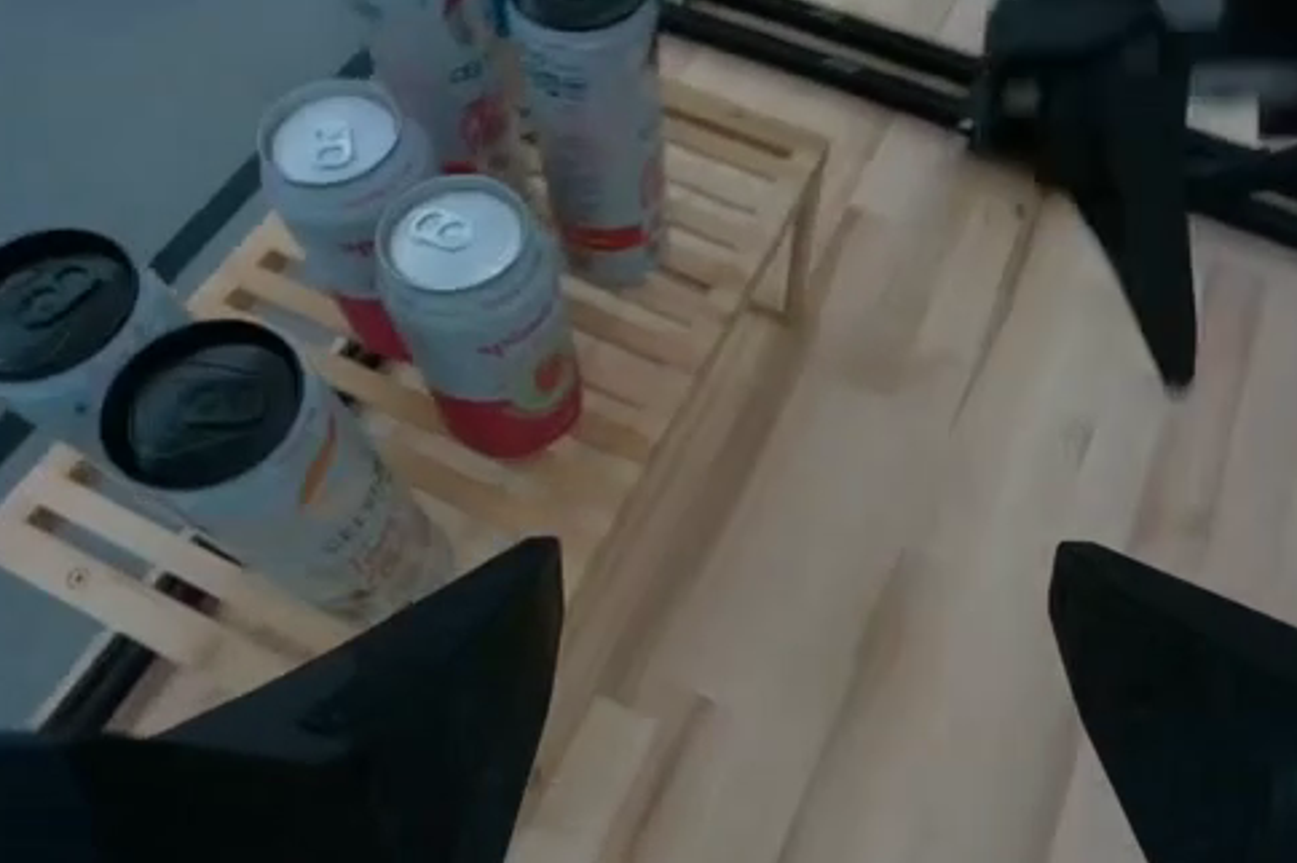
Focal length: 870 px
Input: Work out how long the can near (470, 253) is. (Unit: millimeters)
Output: approx. 119 mm
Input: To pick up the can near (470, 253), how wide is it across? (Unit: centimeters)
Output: approx. 5.7 cm
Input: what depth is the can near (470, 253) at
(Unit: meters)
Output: approx. 0.305 m
